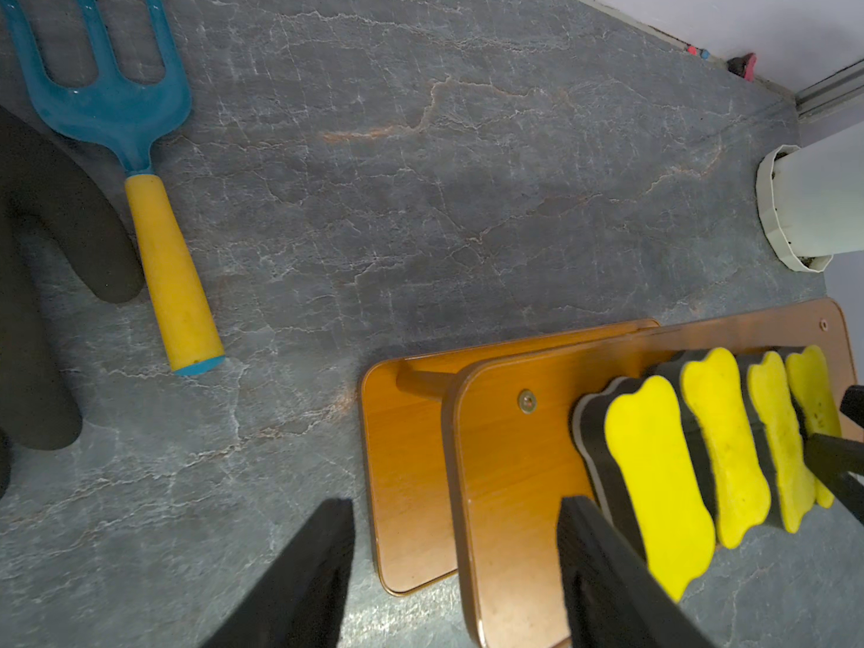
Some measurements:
**Question:** How far ahead, along the approach direction, is the glove from the gripper fingers? No need to be exact. Use a full sentence.
**Answer:** In the gripper's forward direction, the gap from the tips to the glove measures 3 inches.

**Question:** Robot, how far up or down in your own frame do you need to shift to line up with the blue hand fork? No need to be exact. Use a full sentence.
**Answer:** For the arm to point straight at the blue hand fork, its up/down shift in the gripper's own frame is 3 inches up.

**Question:** what sideways move puts the gripper in line with the blue hand fork? No need to be exact. Use a full sentence.
**Answer:** The arm's lateral step to align the jaws with the blue hand fork is 7 inches left.

**Question:** Going 2.8 inches along the direction the fingers point: short of the blue hand fork still?
**Answer:** Yes

**Question:** What is the Euclidean distance from the gripper fingertips to the yellow handle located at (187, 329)? No need to be exact. Use a full sentence.
**Answer:** Measured at the fingertips, my distance to the yellow handle is 7 inches.

**Question:** Does the glove appear on the left or right relative to the tool tip? Use a full sentence.
**Answer:** Horizontally, the glove is offset from the gripper to the left.

